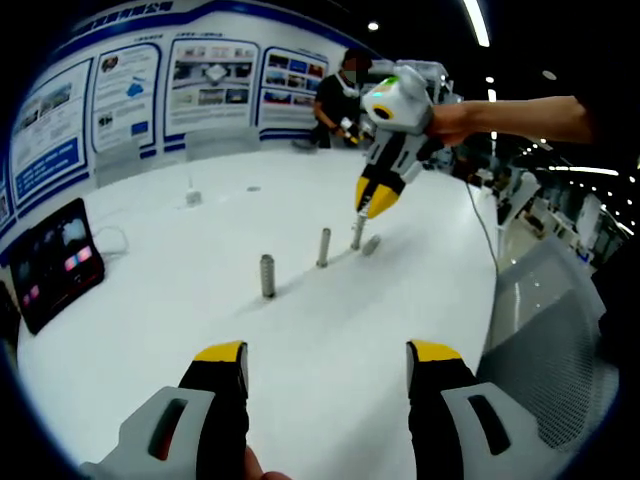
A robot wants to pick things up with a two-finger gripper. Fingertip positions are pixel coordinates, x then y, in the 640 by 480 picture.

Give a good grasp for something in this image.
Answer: [[245, 283], [289, 275]]

